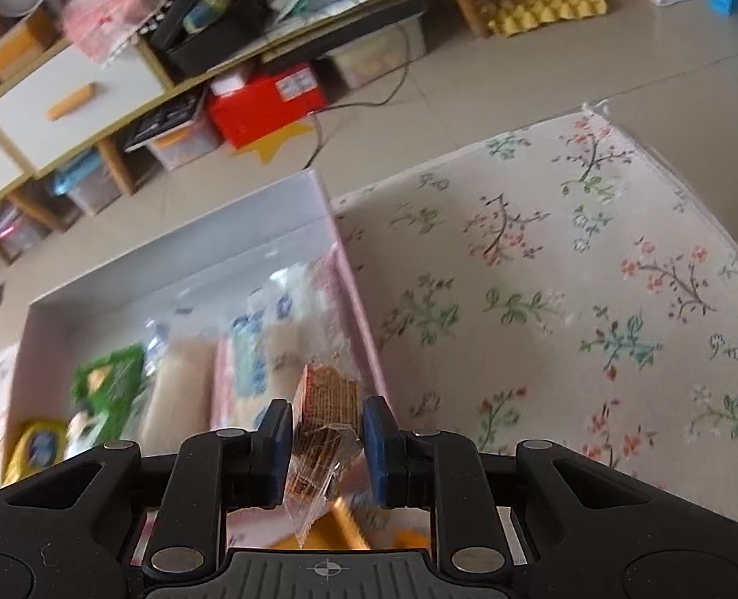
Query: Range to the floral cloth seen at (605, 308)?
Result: 24.6 cm
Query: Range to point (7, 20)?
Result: 75.1 cm
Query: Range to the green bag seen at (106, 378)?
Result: 26.6 cm
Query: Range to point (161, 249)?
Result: 33.0 cm
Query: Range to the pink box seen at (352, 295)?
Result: 24.9 cm
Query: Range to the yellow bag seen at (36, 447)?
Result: 25.4 cm
